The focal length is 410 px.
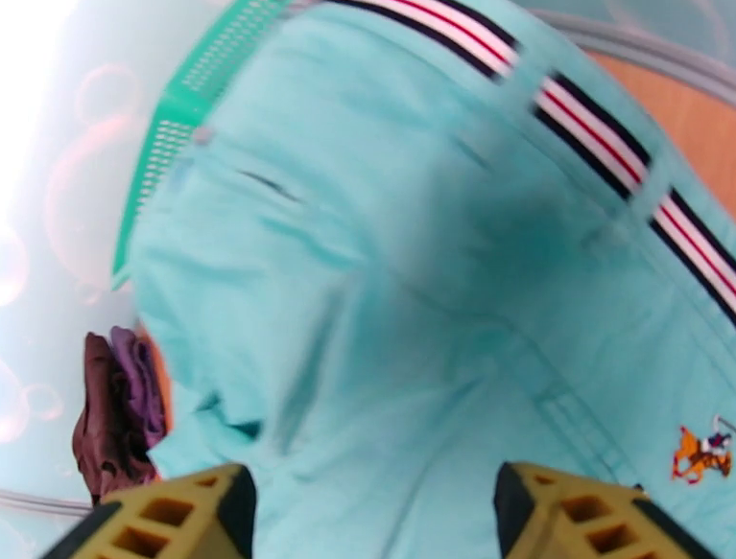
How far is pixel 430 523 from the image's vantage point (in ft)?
0.551

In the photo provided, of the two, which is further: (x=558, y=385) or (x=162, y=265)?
(x=162, y=265)

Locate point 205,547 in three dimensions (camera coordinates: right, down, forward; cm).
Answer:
(-3.1, 5.0, 5.8)

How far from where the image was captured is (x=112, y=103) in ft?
1.391

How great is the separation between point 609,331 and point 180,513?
0.156m

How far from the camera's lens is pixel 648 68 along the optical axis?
142 mm

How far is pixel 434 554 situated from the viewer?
0.162 metres

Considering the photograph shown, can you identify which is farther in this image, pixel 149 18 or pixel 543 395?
pixel 149 18

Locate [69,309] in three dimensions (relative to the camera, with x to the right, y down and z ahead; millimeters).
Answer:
(-494, 47, 522)

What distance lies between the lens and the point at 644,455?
11.6 centimetres

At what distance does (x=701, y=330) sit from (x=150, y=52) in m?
0.620

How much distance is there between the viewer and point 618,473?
12.1 cm

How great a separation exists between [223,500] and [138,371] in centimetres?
47.0

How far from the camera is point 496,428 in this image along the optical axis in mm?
160

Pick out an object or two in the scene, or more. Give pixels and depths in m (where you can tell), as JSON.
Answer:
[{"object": "basket", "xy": [189, 99], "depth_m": 0.403}, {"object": "trousers", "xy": [386, 271]}]

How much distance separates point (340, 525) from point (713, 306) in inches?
8.38

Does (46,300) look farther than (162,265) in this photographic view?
Yes

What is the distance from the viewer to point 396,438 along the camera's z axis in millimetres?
182
